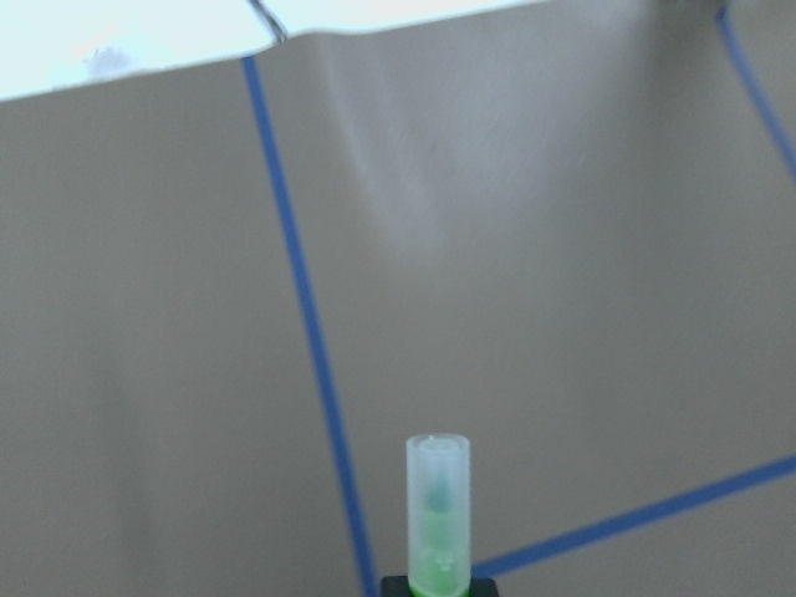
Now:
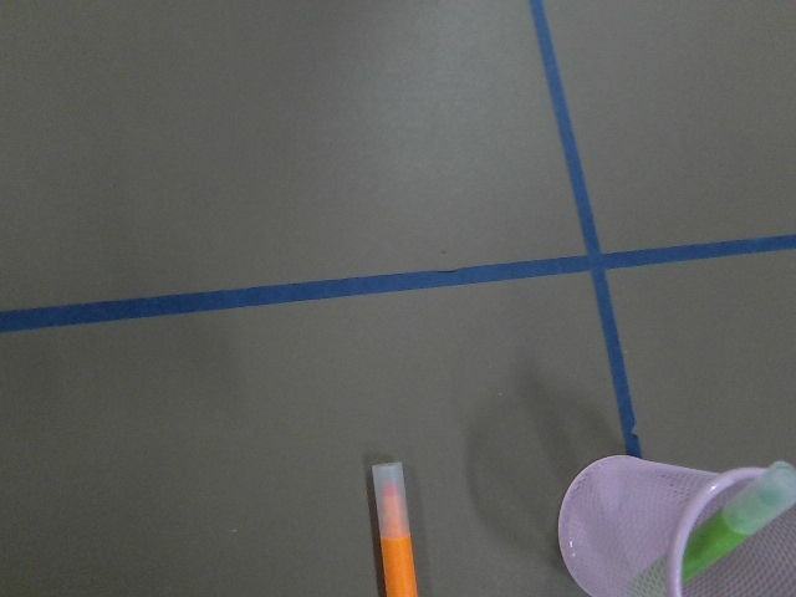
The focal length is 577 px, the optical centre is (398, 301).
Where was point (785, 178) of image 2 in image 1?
out of view
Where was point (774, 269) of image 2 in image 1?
out of view
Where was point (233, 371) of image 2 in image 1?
out of view
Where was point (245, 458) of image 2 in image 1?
out of view
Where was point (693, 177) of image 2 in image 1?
out of view
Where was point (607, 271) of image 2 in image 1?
out of view
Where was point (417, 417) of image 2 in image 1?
out of view
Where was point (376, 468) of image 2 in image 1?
out of view
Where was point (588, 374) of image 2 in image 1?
out of view
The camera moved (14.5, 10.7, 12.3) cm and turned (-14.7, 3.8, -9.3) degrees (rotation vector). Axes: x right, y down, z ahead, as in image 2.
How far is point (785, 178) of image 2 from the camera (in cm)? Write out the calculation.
In image 1: out of view, so can't triangulate
Depth by eye ≈ 38.1 cm
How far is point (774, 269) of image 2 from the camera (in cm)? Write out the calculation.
In image 1: out of view, so can't triangulate
Depth by eye ≈ 36.9 cm
